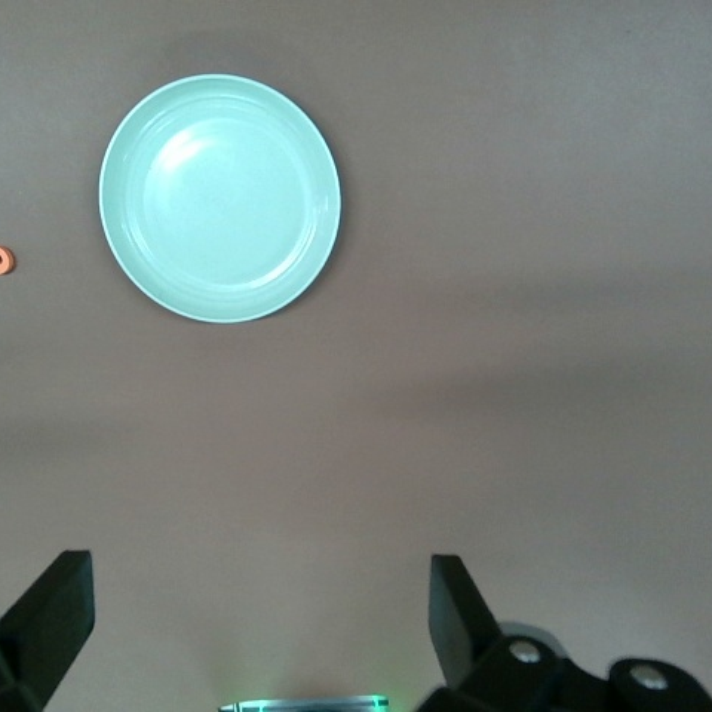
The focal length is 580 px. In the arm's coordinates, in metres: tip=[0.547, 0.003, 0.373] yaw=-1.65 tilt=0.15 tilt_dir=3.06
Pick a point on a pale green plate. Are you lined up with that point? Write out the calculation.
Pale green plate: at (220, 198)
Spot straight below the gripper: (288, 313)
Offset right in the picture ≈ -0.055 m
Offset up in the picture ≈ 0.103 m
Picture right, in the arm's axes = (cos(yaw), sin(yaw)) = (cos(-1.65), sin(-1.65)) = (-0.079, -0.997)
Picture up, in the arm's axes = (-sin(yaw), cos(yaw)) = (0.997, -0.079)
Move = offset right × picture right + offset up × picture up = -0.055 × (-0.079, -0.997) + 0.103 × (0.997, -0.079) = (0.107, 0.047) m
New position = tip + move = (0.547, 0.003) + (0.107, 0.047) = (0.654, 0.050) m
Length of the move = √(0.107² + 0.047²) = 0.117 m
Lined up (within 0.02 m)? 0.117 ≥ 0.02, so no
